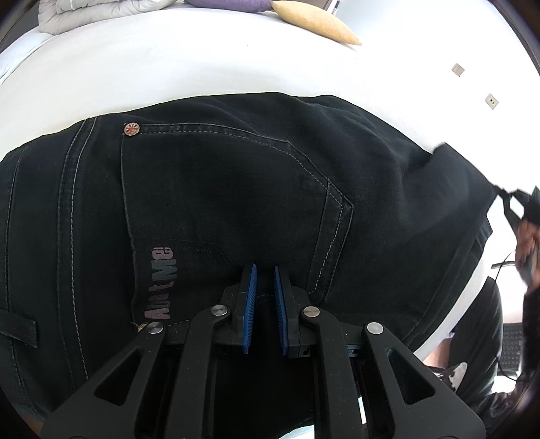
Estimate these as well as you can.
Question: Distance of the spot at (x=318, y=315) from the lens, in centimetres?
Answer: Maybe 7.5 centimetres.

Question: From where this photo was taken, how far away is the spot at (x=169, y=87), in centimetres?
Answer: The camera is 20.2 centimetres from the spot at (x=169, y=87).

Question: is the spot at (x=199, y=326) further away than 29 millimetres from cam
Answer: Yes.

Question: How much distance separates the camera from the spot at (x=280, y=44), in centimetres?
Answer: 35.4 centimetres or so.

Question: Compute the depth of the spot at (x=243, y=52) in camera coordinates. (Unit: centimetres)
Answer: Approximately 29.2 centimetres.

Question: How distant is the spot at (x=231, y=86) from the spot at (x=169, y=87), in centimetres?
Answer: That's roughly 7.9 centimetres.

